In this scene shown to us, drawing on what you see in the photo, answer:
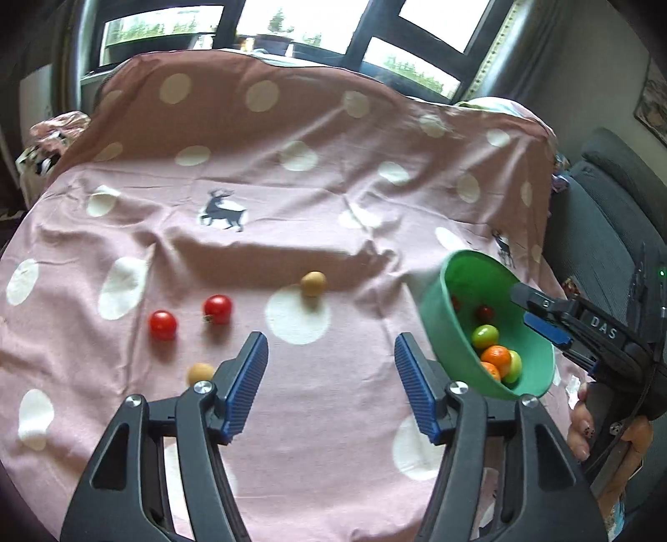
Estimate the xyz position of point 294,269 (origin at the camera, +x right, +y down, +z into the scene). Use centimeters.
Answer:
(-4.3, -0.3, 27.3)

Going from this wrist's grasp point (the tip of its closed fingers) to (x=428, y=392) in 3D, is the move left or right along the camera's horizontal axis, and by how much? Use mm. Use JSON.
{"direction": "right", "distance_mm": 32}

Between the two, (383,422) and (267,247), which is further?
(267,247)

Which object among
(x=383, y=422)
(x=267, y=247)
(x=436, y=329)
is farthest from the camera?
(x=267, y=247)

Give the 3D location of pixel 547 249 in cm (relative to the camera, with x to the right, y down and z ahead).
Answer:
(62.7, -6.7, 56.0)

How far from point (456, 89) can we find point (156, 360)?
1.643 meters

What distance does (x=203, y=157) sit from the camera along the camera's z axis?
37.6 cm

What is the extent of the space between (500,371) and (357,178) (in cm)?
38.7

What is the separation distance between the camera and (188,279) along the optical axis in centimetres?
22.5

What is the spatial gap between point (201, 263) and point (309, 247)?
0.380 ft

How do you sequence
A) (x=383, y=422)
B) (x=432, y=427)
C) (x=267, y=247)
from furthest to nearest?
(x=267, y=247)
(x=383, y=422)
(x=432, y=427)

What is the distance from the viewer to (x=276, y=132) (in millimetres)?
421

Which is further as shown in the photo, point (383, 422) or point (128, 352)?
point (383, 422)

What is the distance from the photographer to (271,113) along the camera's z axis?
0.417m

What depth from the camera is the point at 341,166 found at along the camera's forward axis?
1.442ft

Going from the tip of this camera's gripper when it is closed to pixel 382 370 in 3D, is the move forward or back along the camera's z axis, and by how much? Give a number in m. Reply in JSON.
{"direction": "forward", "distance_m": 0.098}

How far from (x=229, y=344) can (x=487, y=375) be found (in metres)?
0.227

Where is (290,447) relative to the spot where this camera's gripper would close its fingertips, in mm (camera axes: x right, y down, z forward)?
(-35, 104, 37)

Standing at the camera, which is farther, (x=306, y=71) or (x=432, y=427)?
(x=306, y=71)

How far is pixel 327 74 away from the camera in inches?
16.72

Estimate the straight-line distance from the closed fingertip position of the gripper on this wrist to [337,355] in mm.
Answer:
116

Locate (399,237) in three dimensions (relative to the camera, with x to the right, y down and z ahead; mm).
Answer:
(101, -55, 390)

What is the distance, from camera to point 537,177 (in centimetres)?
49.2

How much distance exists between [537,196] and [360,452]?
72.4 cm

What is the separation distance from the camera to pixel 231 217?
311 millimetres

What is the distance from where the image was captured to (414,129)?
1.663ft

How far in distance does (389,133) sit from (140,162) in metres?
0.510
